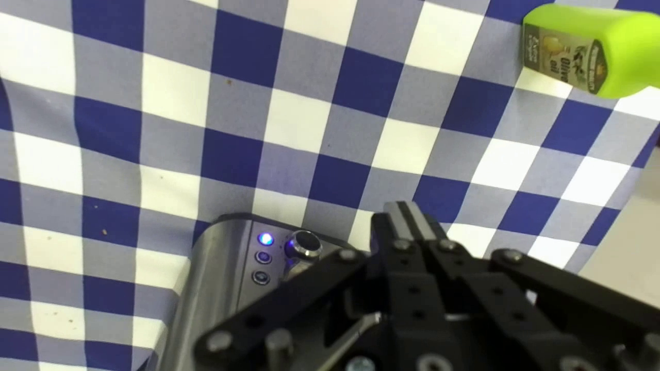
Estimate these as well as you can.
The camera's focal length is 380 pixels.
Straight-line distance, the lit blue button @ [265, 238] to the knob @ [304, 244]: 31 millimetres.
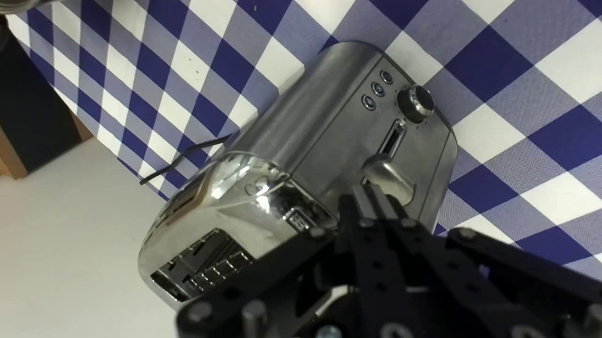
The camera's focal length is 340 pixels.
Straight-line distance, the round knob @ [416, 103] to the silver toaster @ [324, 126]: 87 millimetres.
